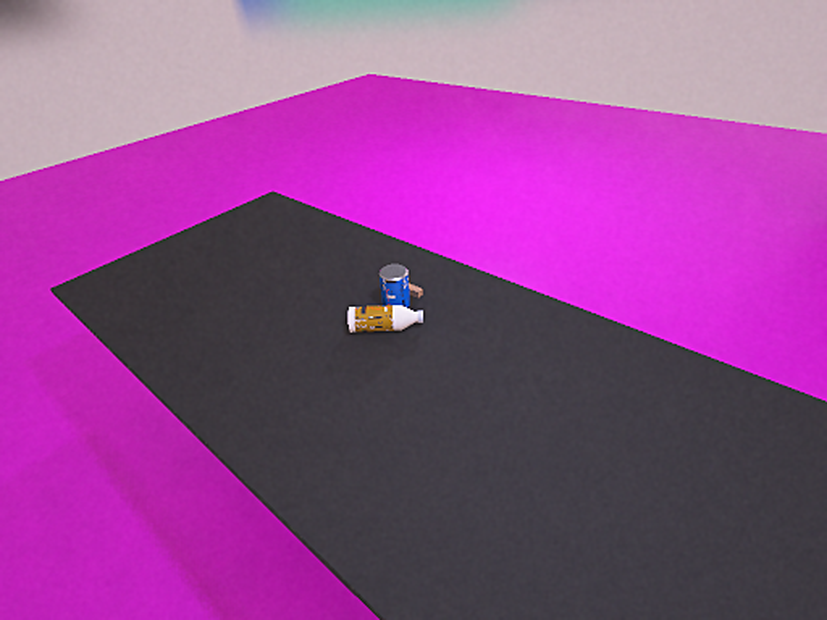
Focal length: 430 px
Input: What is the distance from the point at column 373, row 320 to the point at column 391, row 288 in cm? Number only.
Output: 9.9
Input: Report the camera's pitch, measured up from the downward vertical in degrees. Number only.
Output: 50
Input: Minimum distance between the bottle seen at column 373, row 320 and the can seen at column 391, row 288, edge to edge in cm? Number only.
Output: 2.3
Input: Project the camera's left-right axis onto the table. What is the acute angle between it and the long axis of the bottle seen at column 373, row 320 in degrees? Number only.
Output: 0
